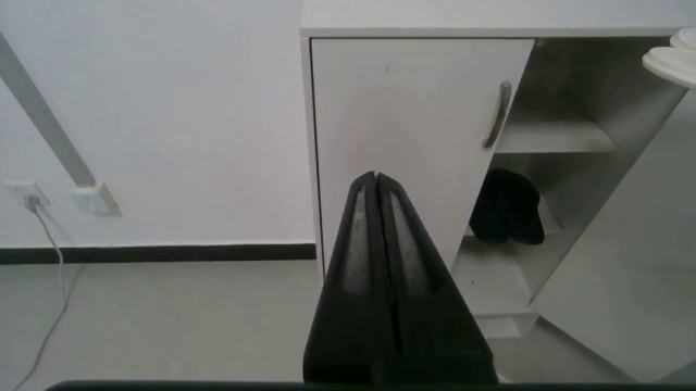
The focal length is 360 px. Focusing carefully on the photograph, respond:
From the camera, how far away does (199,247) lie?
115.7 centimetres

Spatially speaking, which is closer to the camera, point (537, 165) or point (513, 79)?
point (513, 79)

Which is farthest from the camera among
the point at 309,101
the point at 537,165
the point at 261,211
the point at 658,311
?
the point at 261,211

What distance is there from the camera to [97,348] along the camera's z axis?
3.323 feet

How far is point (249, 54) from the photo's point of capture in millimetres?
744

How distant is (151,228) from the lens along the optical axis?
1.106 m

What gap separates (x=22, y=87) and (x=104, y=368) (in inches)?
29.24

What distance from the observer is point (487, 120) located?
51.3 cm

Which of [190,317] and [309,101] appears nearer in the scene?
[309,101]

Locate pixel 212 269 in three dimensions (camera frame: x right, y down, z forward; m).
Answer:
(-0.437, 0.235, 1.182)

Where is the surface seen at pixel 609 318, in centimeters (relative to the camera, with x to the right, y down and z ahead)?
(59.1, 26.6, 77.6)

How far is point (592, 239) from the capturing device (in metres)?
0.713

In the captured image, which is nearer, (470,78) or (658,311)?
(470,78)

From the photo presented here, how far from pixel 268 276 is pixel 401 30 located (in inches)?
36.75

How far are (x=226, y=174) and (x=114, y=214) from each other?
397mm

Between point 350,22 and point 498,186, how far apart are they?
61.5 centimetres

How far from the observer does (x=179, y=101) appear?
2.670 ft

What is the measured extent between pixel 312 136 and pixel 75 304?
107.7 centimetres

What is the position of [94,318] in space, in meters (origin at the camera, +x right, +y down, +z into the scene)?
(-0.756, 0.363, 1.071)

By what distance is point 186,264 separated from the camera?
1196 mm

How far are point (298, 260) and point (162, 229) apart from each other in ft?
1.440

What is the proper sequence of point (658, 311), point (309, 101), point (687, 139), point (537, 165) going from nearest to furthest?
point (309, 101) → point (687, 139) → point (658, 311) → point (537, 165)

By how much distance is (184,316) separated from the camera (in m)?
1.078
